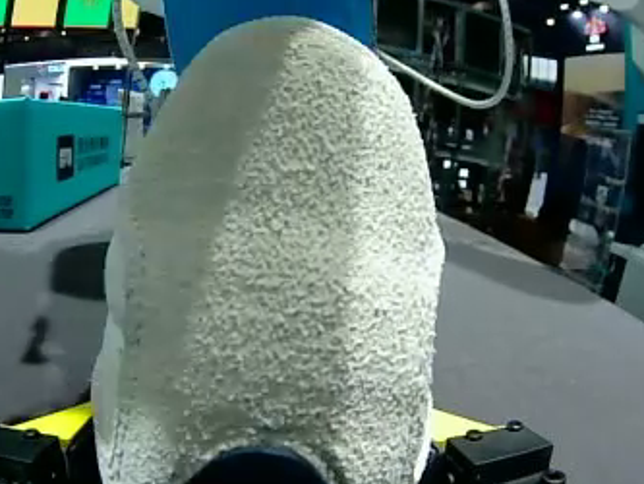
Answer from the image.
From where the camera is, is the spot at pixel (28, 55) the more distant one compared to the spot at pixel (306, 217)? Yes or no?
Yes
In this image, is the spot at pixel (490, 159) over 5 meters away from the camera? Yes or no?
No
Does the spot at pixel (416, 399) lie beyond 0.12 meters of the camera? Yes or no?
No
